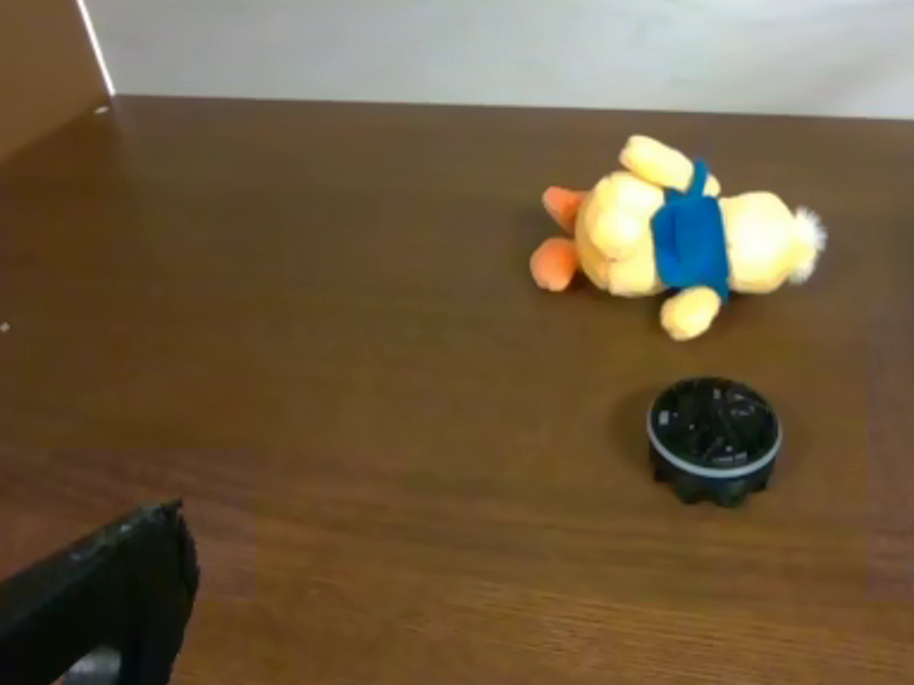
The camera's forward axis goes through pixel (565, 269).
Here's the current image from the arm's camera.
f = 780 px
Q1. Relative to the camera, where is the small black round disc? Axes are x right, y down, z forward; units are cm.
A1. [5.8, 6.1, 30.5]

